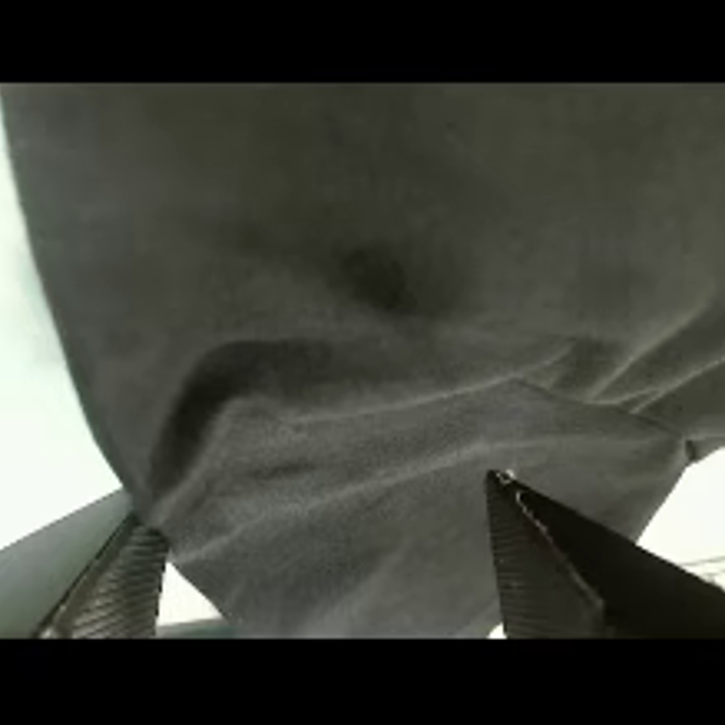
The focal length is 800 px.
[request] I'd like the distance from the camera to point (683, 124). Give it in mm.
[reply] Its depth is about 163 mm.
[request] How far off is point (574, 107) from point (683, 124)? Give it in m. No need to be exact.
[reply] It comes to 0.03 m.
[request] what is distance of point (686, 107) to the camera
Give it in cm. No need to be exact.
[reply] 16 cm or so.
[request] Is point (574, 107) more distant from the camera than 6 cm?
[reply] yes
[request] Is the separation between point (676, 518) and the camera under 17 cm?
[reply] no
